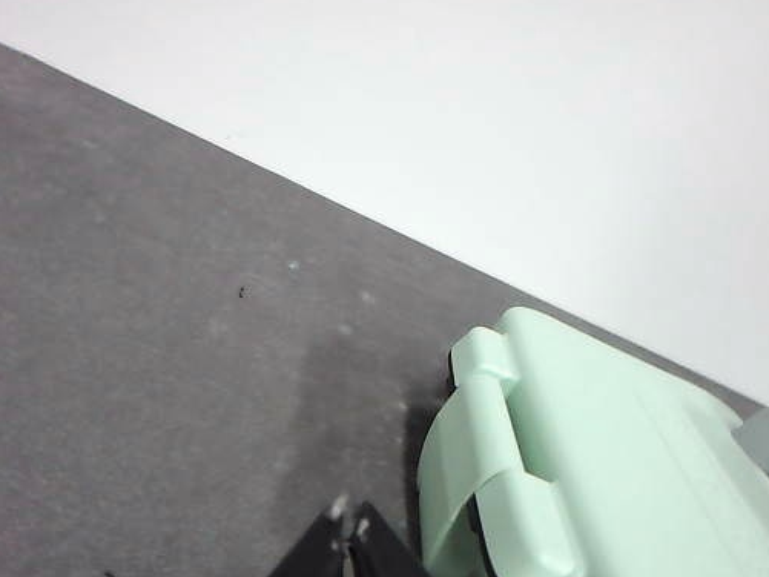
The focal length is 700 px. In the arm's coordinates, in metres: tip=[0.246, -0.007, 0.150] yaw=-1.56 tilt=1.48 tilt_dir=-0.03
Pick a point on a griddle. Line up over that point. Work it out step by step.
Griddle: pixel (614, 514)
Spot straight below the gripper: below the image
Error right in the image ~ 0.124 m
Error up in the image ~ 0.111 m
Image right, in the arm's axes = (cos(yaw), sin(yaw)) = (cos(-1.56), sin(-1.56)) = (0.011, -1.000)
Image up, in the arm's axes = (-sin(yaw), cos(yaw)) = (1.000, 0.011)
Move = error right * image right + error up * image up = 0.124 * (0.011, -1.000) + 0.111 * (1.000, 0.011) = (0.112, -0.123) m
Target = tip + move = (0.246, -0.007) + (0.112, -0.123) = (0.358, -0.130) m
Length of the move = sqrt(0.112**2 + (-0.123)**2) = 0.166 m
Lined up before moving (within 0.02 m)? 0.166 >= 0.02, so no
